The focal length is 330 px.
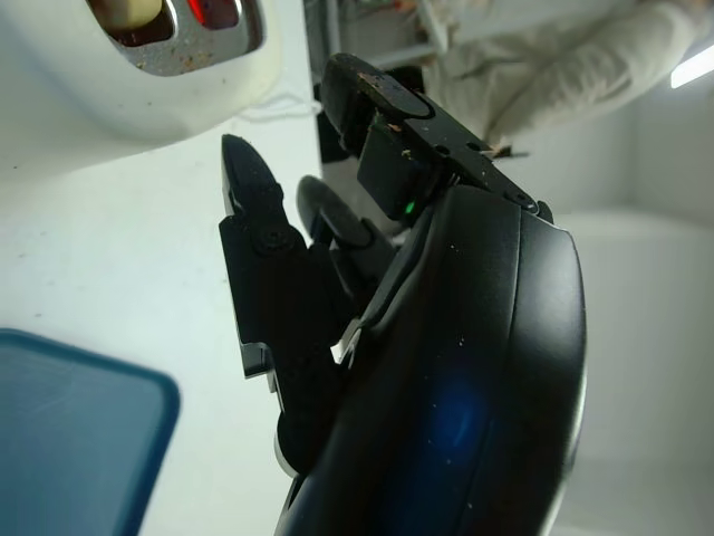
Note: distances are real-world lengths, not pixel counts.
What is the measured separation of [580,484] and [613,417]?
2.043 ft

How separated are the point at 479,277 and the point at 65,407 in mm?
258

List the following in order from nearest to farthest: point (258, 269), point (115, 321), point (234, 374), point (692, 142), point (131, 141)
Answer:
point (258, 269), point (131, 141), point (115, 321), point (234, 374), point (692, 142)

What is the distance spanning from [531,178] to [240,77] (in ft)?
12.106

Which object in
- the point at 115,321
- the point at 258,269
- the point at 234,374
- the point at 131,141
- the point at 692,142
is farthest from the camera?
the point at 692,142

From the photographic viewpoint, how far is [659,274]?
103.54 inches

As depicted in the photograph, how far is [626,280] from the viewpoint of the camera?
2703mm

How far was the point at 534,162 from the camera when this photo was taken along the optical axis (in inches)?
126.70

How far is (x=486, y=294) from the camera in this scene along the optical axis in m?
0.061

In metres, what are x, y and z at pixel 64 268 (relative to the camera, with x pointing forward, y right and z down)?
(0.210, -0.177, 0.004)

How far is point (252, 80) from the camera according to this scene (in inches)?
5.36

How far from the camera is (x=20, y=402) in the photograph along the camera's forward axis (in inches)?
7.23

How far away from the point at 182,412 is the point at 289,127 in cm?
35.3

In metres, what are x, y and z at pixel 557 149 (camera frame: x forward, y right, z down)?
(3.147, 2.003, -1.065)

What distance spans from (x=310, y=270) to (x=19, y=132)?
0.099 metres

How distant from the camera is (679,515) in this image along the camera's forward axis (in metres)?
2.467

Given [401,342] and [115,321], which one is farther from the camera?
[115,321]

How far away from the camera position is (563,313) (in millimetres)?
63

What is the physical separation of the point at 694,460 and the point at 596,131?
2902 millimetres

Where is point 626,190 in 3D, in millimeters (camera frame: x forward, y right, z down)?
(3005, 2553, -650)

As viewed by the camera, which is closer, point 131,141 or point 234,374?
point 131,141

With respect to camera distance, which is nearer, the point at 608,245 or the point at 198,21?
the point at 198,21

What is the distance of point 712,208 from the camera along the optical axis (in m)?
2.478
